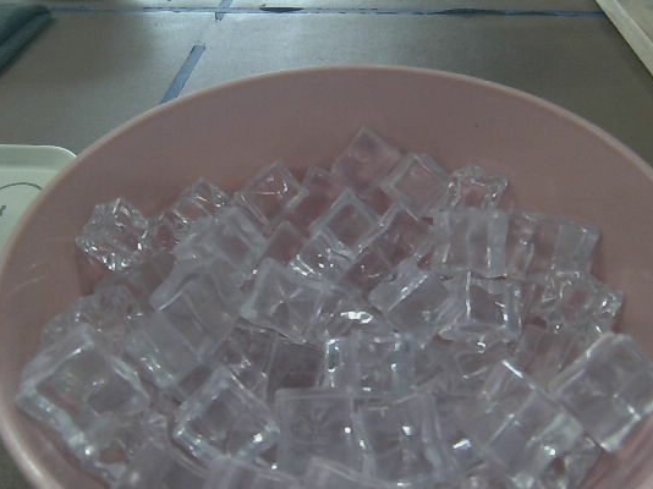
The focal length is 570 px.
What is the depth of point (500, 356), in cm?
18.8
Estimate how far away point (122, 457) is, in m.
0.141
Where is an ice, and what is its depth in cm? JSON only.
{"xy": [613, 386], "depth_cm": 14.8}
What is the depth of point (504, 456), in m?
0.145
